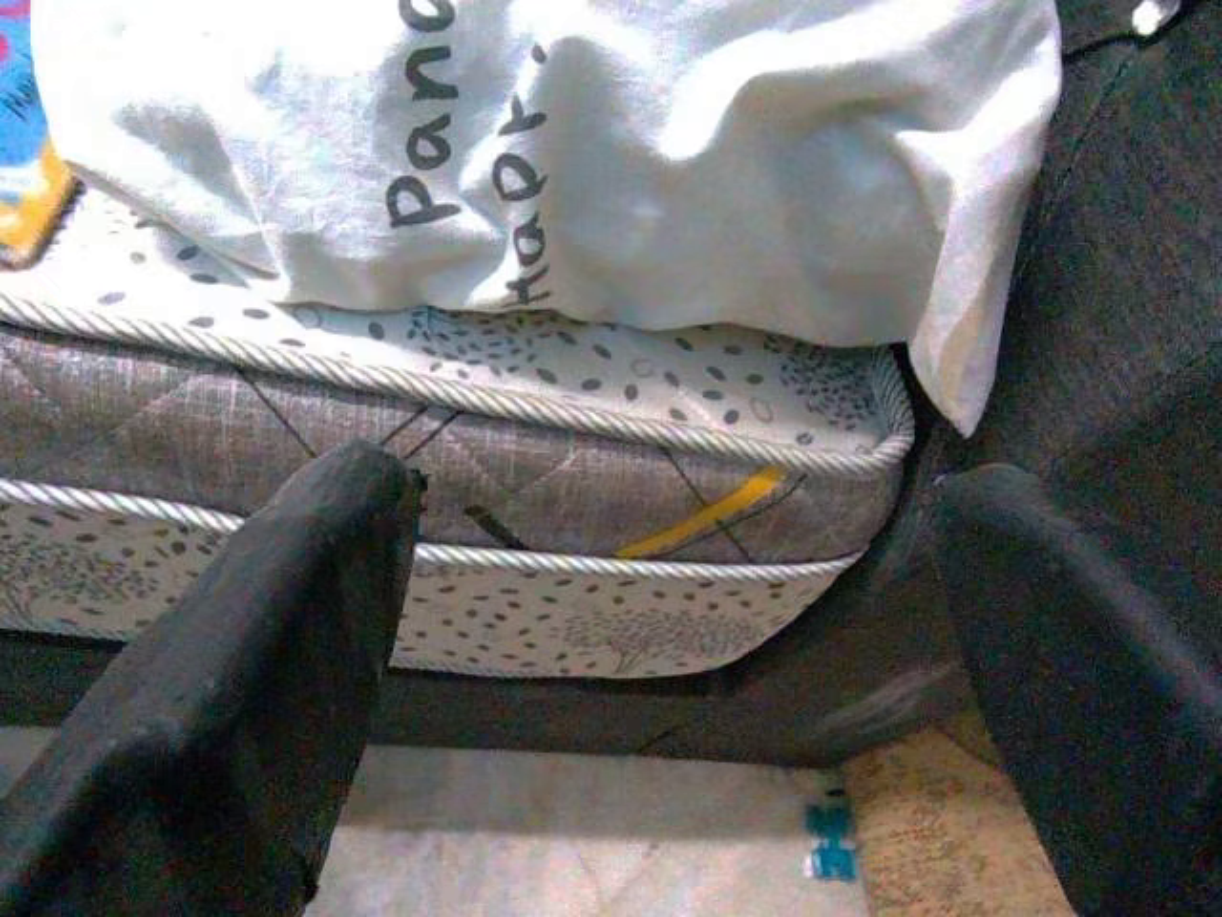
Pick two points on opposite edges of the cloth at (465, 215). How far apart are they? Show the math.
Actual size ≈ 26.3 cm
Endpoints: (153, 215), (1020, 215)
Size in the image = 1020 - 153 = 867 px
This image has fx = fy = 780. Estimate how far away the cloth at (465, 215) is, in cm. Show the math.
Distance = focal length · actual size / size in the image = 780 · 26.3 / 867 = 23.7 cm
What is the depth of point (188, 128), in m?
0.227
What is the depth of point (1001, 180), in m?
0.219
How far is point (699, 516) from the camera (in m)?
0.312
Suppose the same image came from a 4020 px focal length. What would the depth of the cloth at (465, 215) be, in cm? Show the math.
Distance = focal length · actual size / size in the image = 4020 · 26.3 / 867 = 121.9 cm
